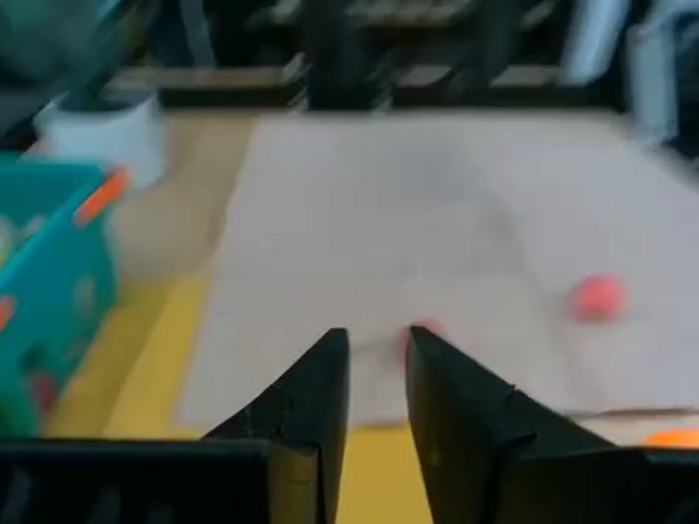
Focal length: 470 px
How far from the camera would you say the surface at x=629, y=356 is?
A: 56.8 centimeters B: 15.2 centimeters C: 29.4 centimeters
=> C
Measured from the camera, is the surface at x=324, y=206 farther than the surface at x=270, y=380?
A: No B: Yes
=> B
Taking 10 centimeters as the threshold, is the surface at x=626, y=393 beyond it from the camera?
A: Yes B: No
=> A
Is the surface at x=549, y=302 at a shallower depth than the surface at x=467, y=85?
A: Yes B: No
=> A
